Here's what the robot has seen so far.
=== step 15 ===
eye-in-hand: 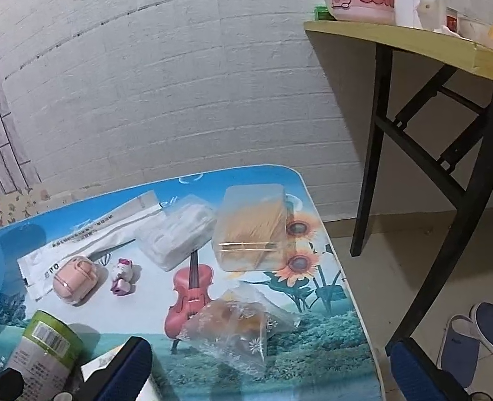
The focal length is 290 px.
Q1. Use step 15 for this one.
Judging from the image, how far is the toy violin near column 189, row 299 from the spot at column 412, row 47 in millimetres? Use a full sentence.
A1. In the real scene, the toy violin near column 189, row 299 and the spot at column 412, row 47 are separated by 306mm, point to point.

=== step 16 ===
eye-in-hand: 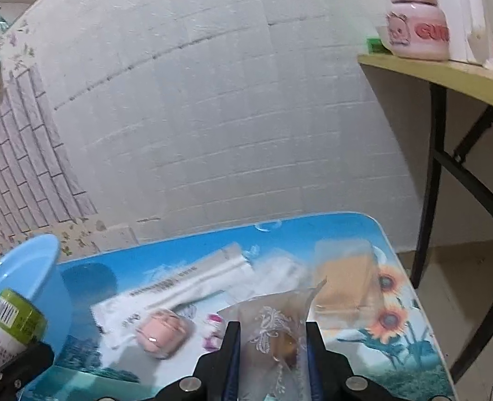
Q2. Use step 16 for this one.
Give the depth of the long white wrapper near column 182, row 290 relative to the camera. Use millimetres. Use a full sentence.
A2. In camera coordinates, the long white wrapper near column 182, row 290 has a depth of 284mm.

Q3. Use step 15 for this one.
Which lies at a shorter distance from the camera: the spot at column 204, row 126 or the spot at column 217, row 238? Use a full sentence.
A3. Comparing the spot at column 204, row 126 and the spot at column 217, row 238, the smaller distance from the camera belongs to the spot at column 217, row 238.

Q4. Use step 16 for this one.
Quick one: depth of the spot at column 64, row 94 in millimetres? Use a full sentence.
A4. The spot at column 64, row 94 has a depth from the camera of 712mm.

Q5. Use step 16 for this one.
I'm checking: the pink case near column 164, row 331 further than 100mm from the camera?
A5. yes

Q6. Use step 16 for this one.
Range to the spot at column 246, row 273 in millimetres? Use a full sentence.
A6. The camera sees the spot at column 246, row 273 at a depth of 302mm.

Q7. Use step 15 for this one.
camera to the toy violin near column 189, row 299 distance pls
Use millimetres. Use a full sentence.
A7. The toy violin near column 189, row 299 is at a depth of 216mm.

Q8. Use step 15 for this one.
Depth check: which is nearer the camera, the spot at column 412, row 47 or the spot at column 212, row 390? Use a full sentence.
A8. Checking the spot at column 412, row 47 against the spot at column 212, row 390, the one with less depth is the spot at column 212, row 390.

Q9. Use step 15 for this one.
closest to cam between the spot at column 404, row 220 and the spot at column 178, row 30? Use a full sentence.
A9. Between the spot at column 404, row 220 and the spot at column 178, row 30, the one closer to the camera is the spot at column 178, row 30.

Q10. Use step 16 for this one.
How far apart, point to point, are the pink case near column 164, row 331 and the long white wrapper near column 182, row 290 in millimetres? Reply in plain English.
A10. Straight-line distance, the pink case near column 164, row 331 to the long white wrapper near column 182, row 290: 61mm.

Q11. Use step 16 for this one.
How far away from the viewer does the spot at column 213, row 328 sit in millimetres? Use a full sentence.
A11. From where the picture was taken, the spot at column 213, row 328 is about 241mm away.

